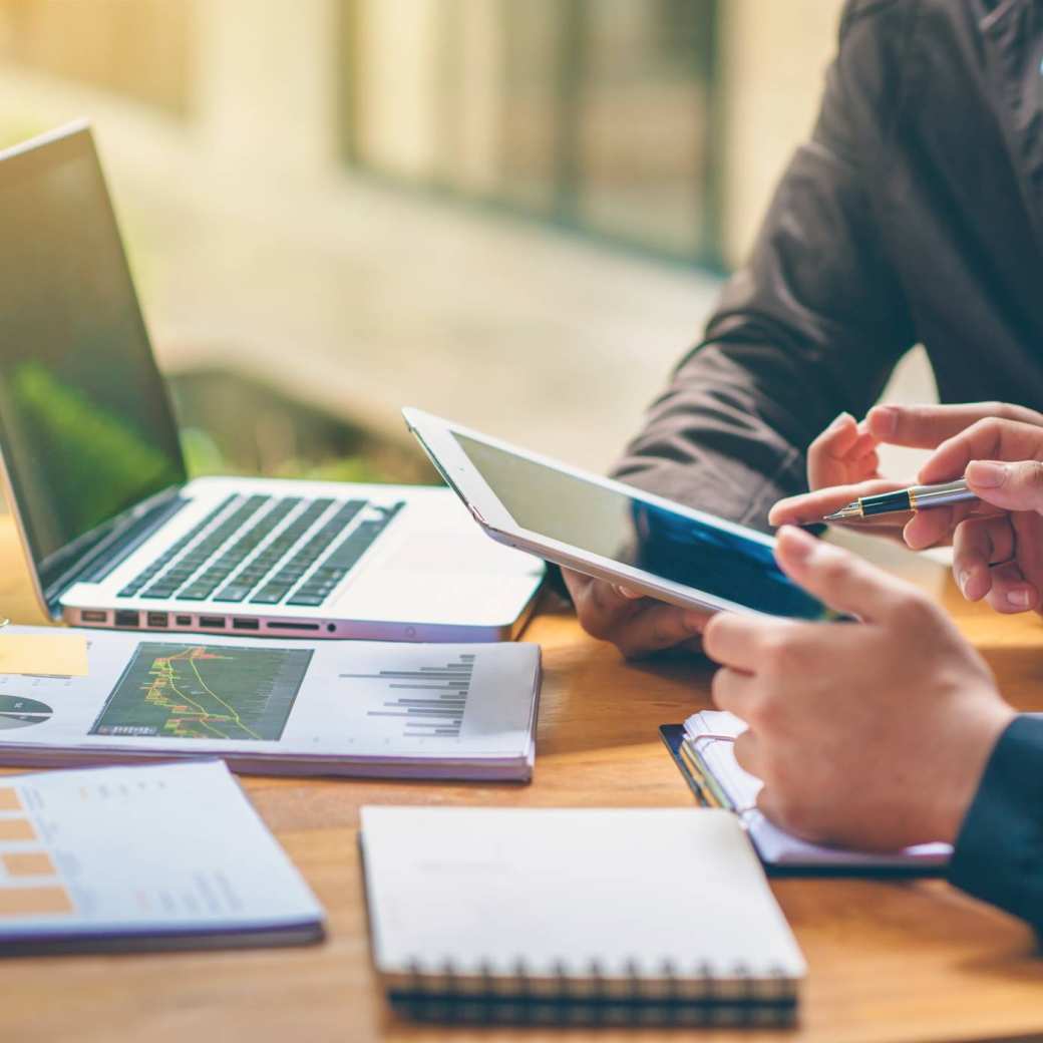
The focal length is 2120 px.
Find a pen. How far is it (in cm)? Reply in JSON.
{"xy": [905, 500], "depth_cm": 95.2}
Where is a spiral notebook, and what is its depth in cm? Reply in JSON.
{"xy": [577, 917], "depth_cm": 72.1}
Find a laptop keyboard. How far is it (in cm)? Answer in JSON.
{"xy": [265, 551], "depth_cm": 103.3}
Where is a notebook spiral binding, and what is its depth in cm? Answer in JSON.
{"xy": [595, 995], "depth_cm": 69.5}
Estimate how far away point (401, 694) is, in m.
0.88
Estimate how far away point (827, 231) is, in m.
1.22
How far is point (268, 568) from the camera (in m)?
1.01
